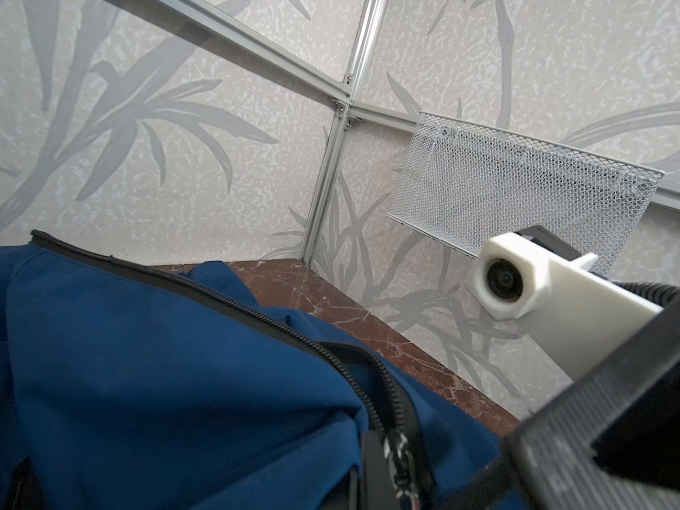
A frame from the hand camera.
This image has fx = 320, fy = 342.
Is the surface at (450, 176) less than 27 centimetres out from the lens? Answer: no
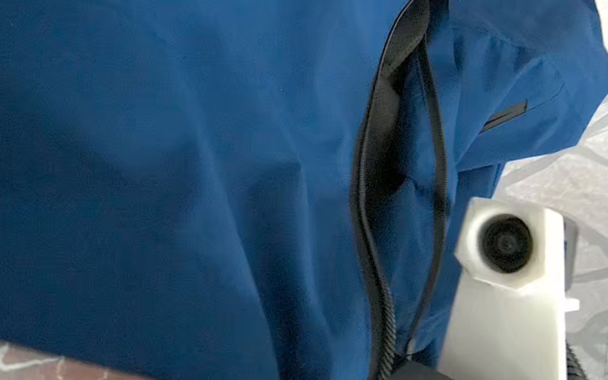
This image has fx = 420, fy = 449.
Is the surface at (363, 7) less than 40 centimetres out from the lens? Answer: yes
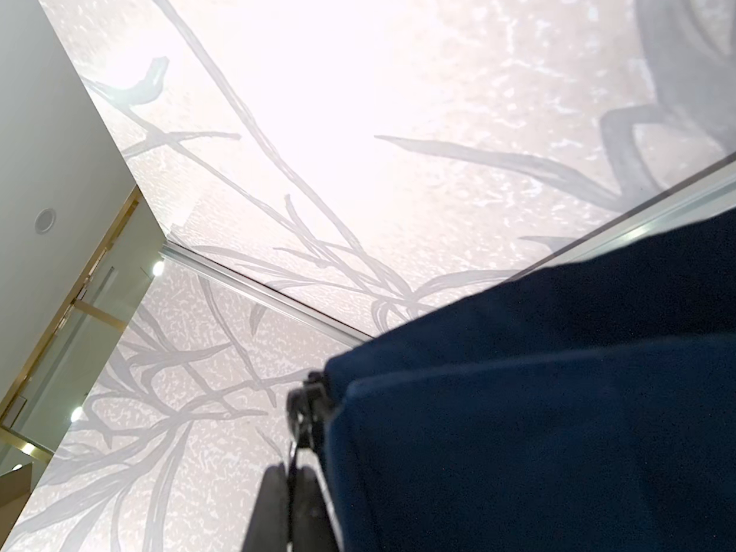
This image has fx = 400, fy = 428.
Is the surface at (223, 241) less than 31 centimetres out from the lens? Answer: no
